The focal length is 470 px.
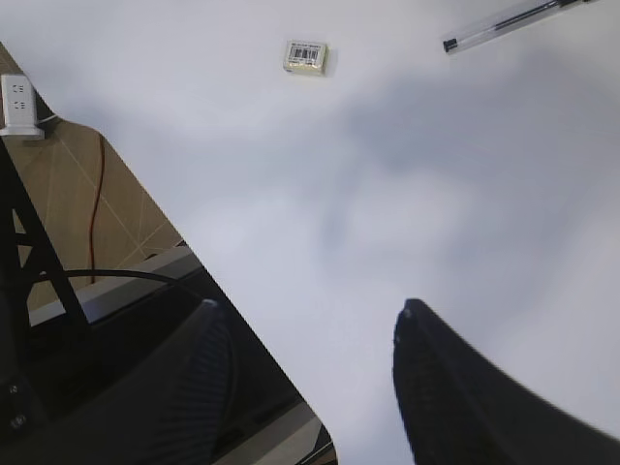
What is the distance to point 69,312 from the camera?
22.86 inches

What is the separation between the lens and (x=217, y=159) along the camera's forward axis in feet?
1.316

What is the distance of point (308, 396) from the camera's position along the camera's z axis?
365 millimetres

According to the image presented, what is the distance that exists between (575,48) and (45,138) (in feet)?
5.085

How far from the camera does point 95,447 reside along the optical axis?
6.3cm

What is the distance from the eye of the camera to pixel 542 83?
13.53 inches

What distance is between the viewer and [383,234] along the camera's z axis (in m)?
0.362

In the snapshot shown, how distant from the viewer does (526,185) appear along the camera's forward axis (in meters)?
0.340

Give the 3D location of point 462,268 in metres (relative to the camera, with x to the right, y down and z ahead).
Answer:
(0.109, 0.039, 0.345)

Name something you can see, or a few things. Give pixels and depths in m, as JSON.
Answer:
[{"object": "table", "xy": [315, 321], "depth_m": 0.369}, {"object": "power strip", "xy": [18, 105], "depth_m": 1.413}]

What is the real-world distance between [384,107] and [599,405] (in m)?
0.255

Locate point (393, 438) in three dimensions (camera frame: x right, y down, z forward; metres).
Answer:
(0.059, 0.162, 0.347)

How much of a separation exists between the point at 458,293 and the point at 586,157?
12.9 cm

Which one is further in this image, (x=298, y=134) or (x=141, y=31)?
(x=141, y=31)

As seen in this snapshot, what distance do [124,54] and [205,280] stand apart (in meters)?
0.441

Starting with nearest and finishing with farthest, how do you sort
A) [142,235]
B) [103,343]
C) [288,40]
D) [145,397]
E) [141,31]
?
[145,397] → [288,40] → [141,31] → [103,343] → [142,235]

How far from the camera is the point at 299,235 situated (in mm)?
378

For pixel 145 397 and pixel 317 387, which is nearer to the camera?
pixel 145 397
